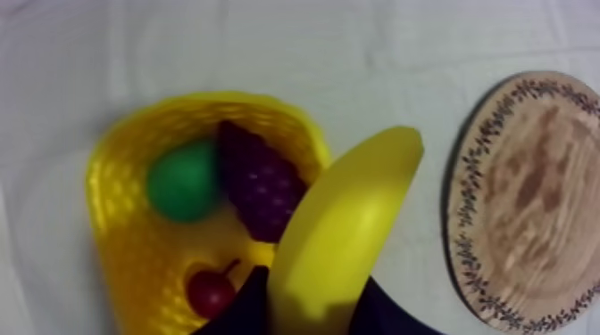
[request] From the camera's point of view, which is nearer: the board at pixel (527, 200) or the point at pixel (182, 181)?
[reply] point at pixel (182, 181)
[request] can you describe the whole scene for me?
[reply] a yellow banana is held close to the camera, partly over a yellow basket with a green item, a purple bunch of grapes and a small red fruit in it. to the right is a round wooden board with a dark leafy pattern around its edge. everything is set on a pale, slightly wrinkled cloth.
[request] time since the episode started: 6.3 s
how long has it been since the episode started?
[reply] it's been 6.3 s since the episode started.
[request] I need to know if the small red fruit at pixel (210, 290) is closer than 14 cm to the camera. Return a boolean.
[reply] false
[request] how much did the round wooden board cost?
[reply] i can't tell its price from a photo.
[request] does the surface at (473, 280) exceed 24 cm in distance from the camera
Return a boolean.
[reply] true
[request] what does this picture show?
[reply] it shows a banana held up by a dark gripper near a yellow basket of toy-looking fruit, with a round wooden board off to the right.
